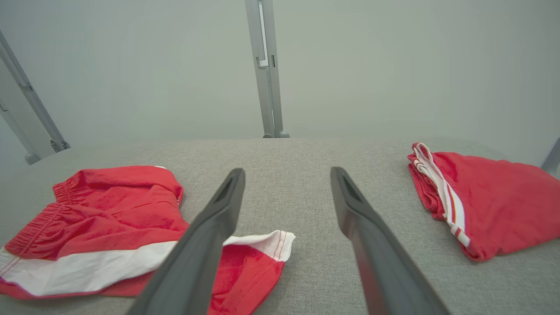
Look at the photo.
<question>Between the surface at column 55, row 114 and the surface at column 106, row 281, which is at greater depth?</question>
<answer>surface at column 55, row 114</answer>
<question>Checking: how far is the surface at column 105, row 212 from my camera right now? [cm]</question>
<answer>23.9</answer>
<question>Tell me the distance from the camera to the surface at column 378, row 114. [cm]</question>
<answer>64.5</answer>
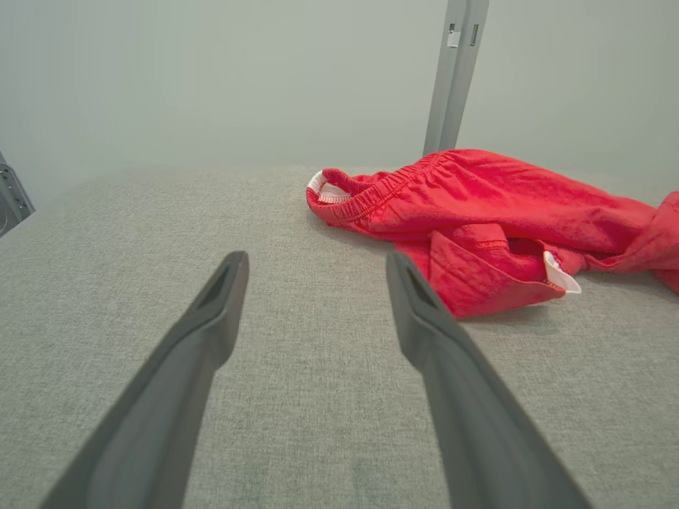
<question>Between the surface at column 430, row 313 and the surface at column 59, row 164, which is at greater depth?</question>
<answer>surface at column 59, row 164</answer>
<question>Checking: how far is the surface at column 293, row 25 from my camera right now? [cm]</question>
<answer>53.5</answer>
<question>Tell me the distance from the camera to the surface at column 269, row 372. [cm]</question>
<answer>19.0</answer>
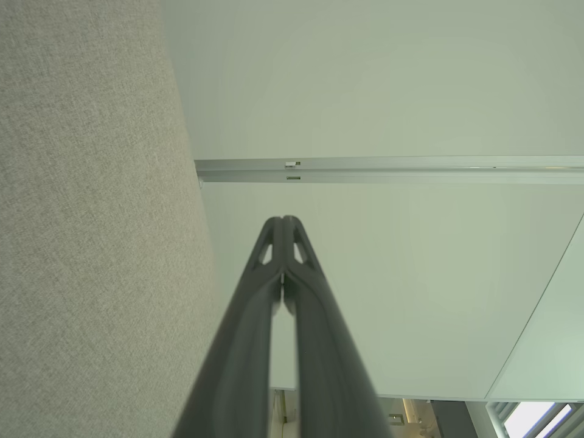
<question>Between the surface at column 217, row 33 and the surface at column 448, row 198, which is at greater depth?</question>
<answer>surface at column 448, row 198</answer>
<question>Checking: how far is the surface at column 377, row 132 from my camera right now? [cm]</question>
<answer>62.3</answer>
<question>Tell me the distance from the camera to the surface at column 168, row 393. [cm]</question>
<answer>30.6</answer>
